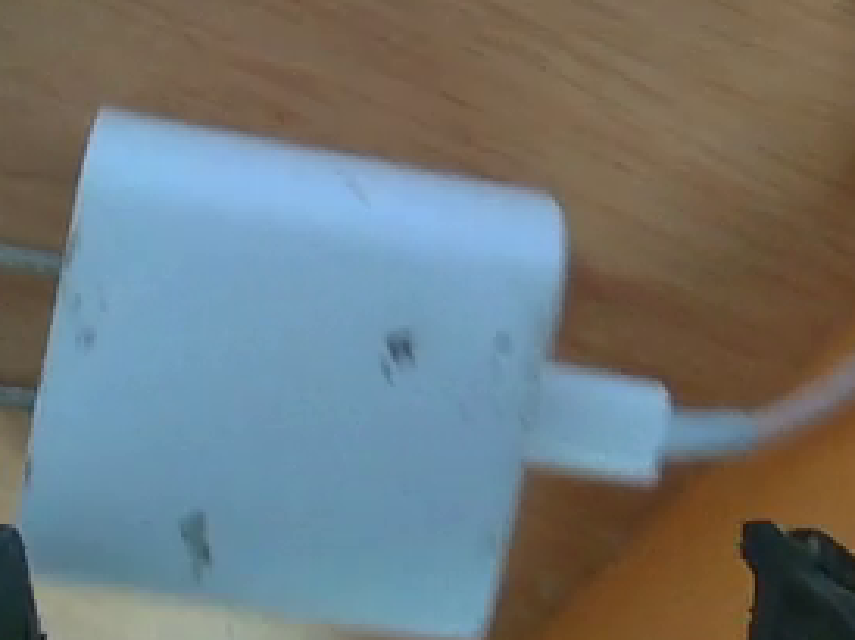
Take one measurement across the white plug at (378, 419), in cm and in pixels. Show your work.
True size ≈ 4.0 cm
Opposite edges: (340, 625), (426, 171)
Size in pixels = sqrt((426 - 340)^2 + (625 - 171)^2) = 462 px
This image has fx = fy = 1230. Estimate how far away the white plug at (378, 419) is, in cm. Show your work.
Distance from the camera = focal length * true size / size in pixels = 1230 * 4.0 / 462 = 10.6 cm
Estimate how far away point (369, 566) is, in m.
0.105
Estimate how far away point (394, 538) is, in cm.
10.5
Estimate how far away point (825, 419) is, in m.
0.127
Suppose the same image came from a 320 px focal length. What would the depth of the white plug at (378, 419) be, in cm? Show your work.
Distance from the camera = focal length * true size / size in pixels = 320 * 4.0 / 462 = 2.8 cm
